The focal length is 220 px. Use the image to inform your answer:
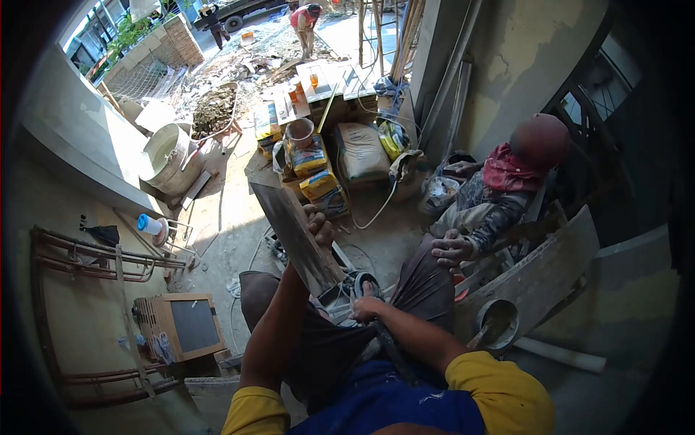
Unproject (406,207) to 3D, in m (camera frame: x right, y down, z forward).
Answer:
(0.501, -0.097, 1.867)

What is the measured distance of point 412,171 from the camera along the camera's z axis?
1702 mm

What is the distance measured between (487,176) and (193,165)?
2.829 meters

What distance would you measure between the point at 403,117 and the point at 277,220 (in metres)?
2.057

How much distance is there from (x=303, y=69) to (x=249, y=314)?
198.4cm

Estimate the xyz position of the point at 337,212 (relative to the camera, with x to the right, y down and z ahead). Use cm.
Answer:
(-9.2, -5.1, 193.9)

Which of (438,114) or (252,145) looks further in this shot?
(252,145)

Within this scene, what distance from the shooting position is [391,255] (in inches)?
74.80

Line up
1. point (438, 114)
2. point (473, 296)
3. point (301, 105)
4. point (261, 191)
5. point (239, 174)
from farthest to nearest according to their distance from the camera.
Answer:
1. point (239, 174)
2. point (301, 105)
3. point (438, 114)
4. point (473, 296)
5. point (261, 191)

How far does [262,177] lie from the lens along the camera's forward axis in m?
2.219

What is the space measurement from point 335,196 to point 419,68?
1330 millimetres

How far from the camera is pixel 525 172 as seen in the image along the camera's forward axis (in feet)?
2.122

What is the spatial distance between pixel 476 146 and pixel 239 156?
8.282ft

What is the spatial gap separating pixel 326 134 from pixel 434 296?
183.9 centimetres

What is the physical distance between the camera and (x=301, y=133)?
177.9cm

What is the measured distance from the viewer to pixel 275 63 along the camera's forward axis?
2633 mm

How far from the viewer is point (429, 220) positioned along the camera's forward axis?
6.162 ft

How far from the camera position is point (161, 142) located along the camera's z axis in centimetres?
204.7

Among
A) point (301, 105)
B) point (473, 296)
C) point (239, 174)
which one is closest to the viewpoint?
point (473, 296)

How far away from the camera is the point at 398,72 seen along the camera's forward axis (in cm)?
201.2

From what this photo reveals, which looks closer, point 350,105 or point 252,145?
point 350,105

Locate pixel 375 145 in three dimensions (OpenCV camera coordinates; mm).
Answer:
(232, -617, 1820)

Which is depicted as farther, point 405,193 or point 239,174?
point 239,174
